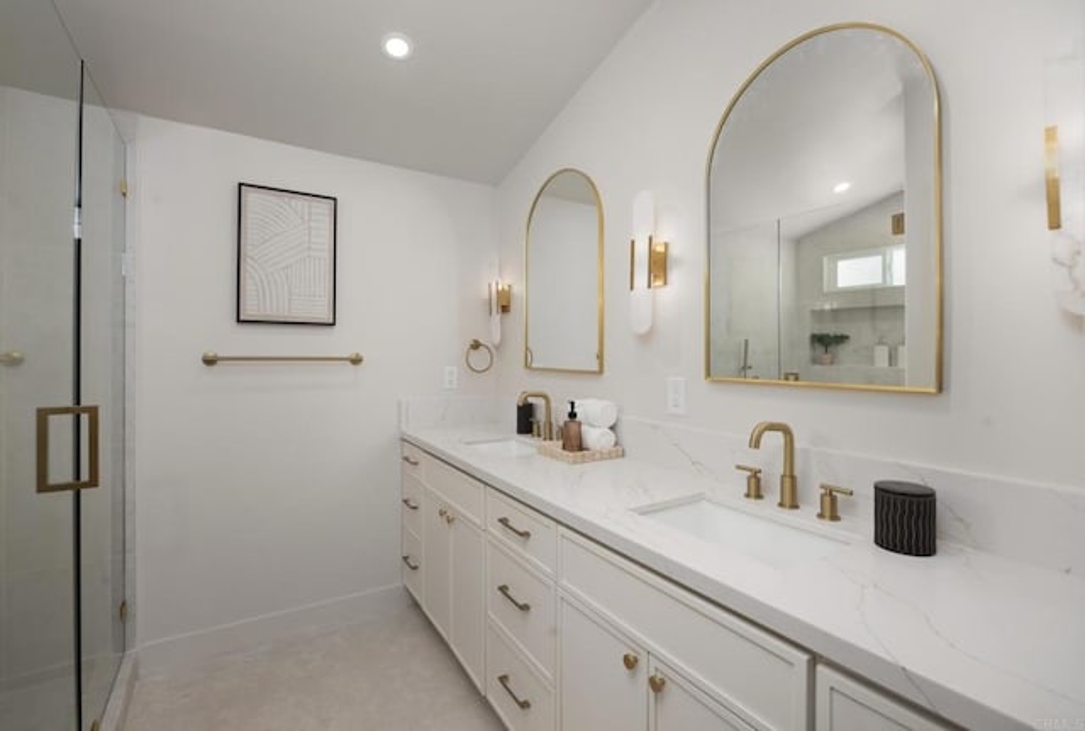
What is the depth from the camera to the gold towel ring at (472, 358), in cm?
280.9
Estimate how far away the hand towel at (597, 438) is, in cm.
190.9
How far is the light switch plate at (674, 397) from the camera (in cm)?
172.5
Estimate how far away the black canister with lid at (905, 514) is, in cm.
99.7
